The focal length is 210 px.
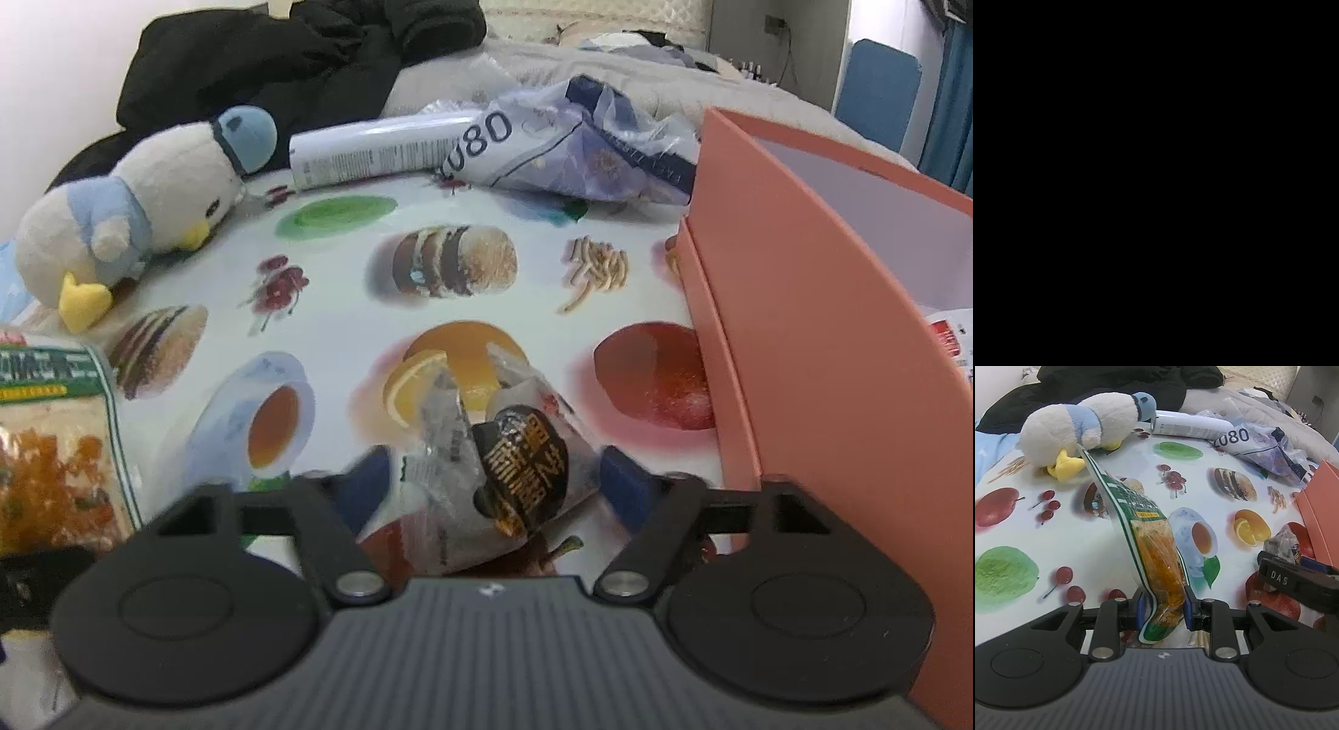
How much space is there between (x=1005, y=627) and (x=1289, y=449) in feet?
1.998

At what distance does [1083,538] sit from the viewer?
23.5 centimetres

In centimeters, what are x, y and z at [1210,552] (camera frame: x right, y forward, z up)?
(6.6, 25.3, -0.6)

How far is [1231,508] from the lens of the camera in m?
0.315

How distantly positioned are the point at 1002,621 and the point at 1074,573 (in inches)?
3.71

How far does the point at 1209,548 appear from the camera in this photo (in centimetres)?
25.7

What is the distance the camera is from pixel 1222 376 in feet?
1.636

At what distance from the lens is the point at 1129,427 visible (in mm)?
326

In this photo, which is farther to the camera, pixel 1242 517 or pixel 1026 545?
pixel 1242 517

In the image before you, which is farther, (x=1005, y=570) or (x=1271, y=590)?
(x=1271, y=590)

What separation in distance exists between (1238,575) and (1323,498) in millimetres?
244

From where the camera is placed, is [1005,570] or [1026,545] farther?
[1026,545]

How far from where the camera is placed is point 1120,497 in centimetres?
11.5

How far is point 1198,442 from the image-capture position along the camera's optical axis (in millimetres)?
444

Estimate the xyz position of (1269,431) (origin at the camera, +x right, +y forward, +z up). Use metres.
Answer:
(0.250, 0.365, 0.259)

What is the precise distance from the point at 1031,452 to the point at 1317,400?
7.926 feet

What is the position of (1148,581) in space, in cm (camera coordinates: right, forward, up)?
(-0.5, 11.8, -1.9)

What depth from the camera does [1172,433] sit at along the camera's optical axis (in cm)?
42.9

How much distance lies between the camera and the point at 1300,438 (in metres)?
0.556

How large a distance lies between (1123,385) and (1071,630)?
58.6cm

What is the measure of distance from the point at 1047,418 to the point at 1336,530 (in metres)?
0.461

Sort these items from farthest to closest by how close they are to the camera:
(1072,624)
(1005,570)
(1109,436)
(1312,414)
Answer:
(1312,414) > (1109,436) > (1005,570) > (1072,624)

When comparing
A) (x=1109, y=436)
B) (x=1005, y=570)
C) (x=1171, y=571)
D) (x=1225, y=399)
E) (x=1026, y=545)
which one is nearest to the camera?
(x=1171, y=571)
